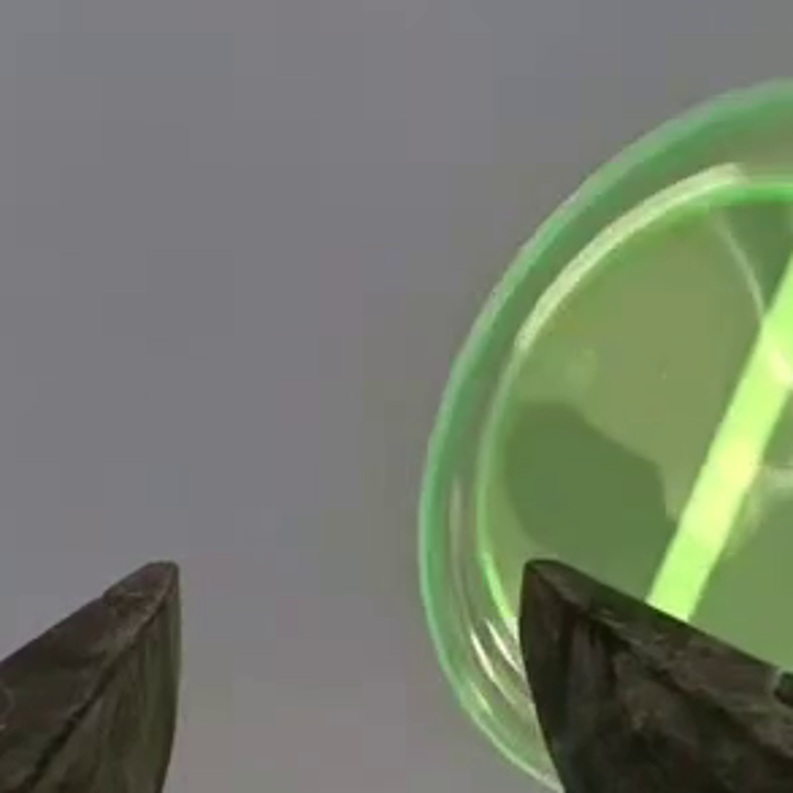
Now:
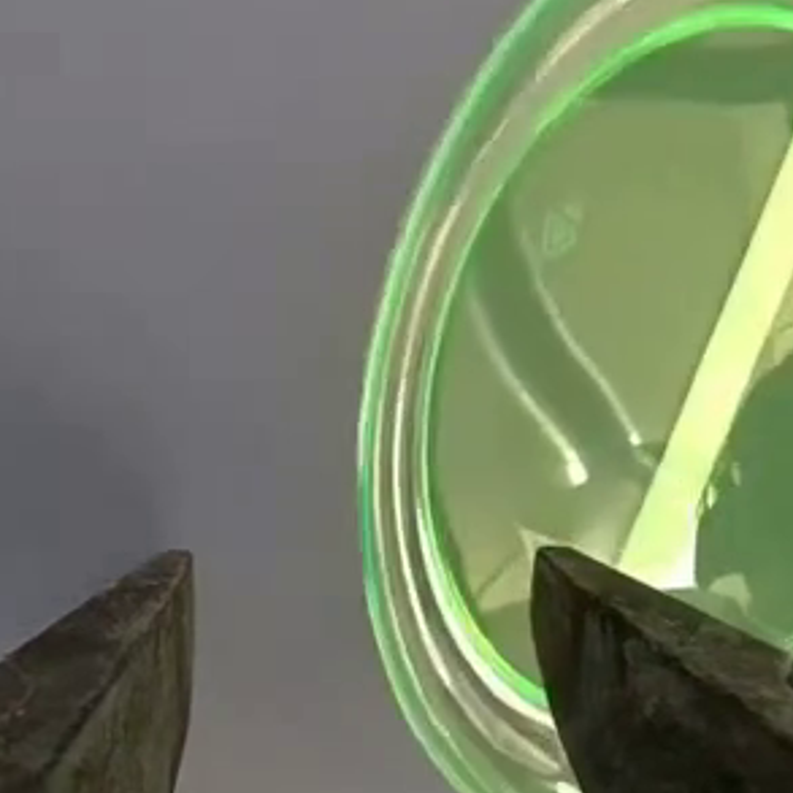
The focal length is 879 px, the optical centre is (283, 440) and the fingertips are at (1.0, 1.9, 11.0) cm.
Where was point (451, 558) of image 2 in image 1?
[502, 584]
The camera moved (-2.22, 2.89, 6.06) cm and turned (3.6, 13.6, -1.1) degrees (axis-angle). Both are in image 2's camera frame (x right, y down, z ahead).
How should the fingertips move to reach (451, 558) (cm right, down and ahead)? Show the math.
Match in image 1: (502, 584)
Lens distortion: small
With the camera's turn undone = (502, 584) rotated by (-3.6, -13.6, 1.1) degrees = (287, 639)
Shift in x = 287 - 451 = -164 px
Pixels from centre = 287 - 283 = 4 px
Depth = (focal length · move right - pixels from centre · move ahead) / shift = (879 · (-2.22) - 4 · 6.06) / (-164) = (-1951.38 - 24.24) / (-164) = -1975.62 / (-164) = 12.0 cm
Right of the camera = (x - centre x) · depth / focal length = (451 - 283) · 12.0 / 879 = 2.3 cm
Down from the camera = (y - centre y) · depth / focal length = (558 - 440) · 12.0 / 879 = 1.6 cm
From the fingertips = (right, down, depth) - fingertips = (2.3, 1.6, 12.0) - (1.0, 1.9, 11.0) = (1.3, -0.3, 1.0) cm
Between the fingers? maybe
